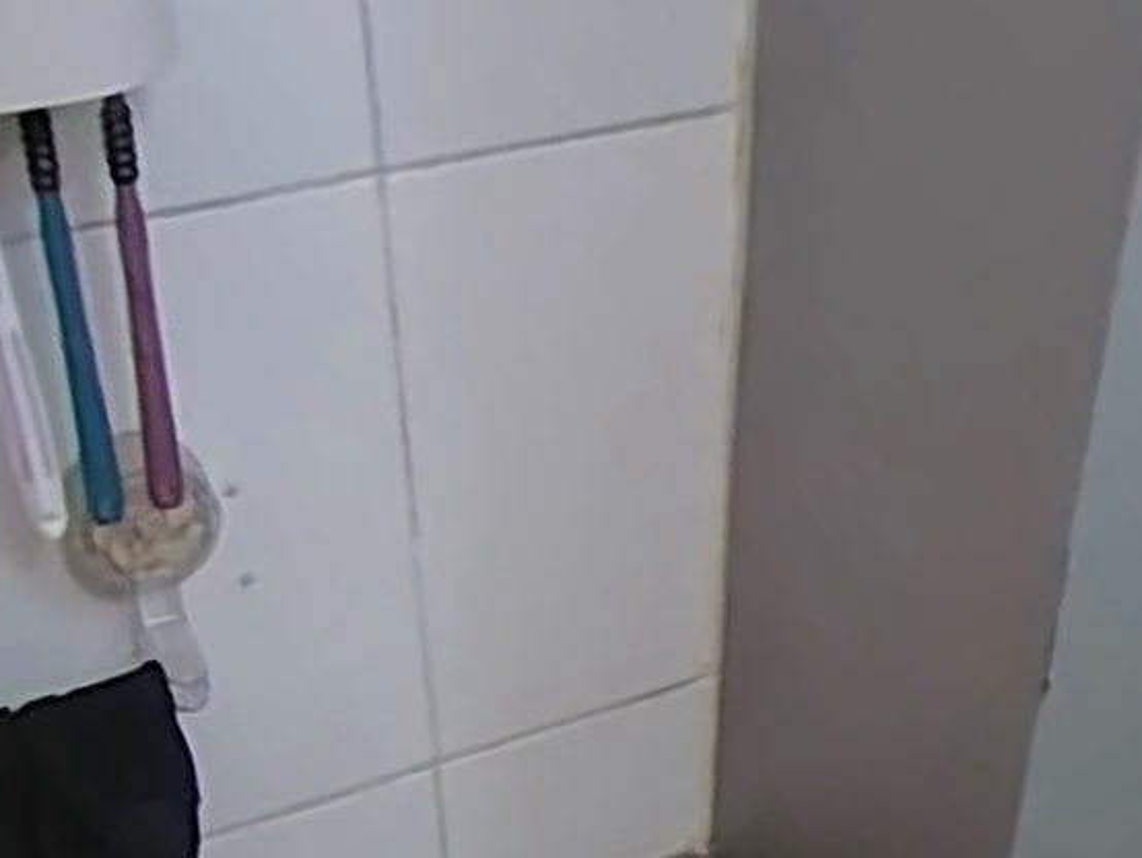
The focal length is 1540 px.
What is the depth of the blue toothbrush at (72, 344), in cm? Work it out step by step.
Edges: (36, 110), (109, 525)
Real size across the line of sight ≈ 14.5 cm
Size in the image = √((109 − 36)² + (525 − 110)²) = 421 px
Depth = focal length × real size ÷ size in the image = 1540 × 14.5 ÷ 421 = 53.0 cm
